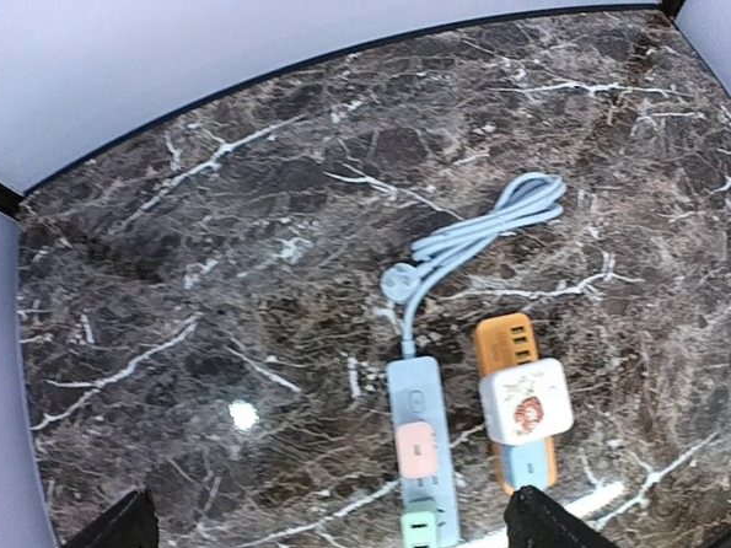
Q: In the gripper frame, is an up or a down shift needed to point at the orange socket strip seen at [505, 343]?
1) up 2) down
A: 2
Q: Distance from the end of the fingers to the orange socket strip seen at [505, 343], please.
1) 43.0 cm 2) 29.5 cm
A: 2
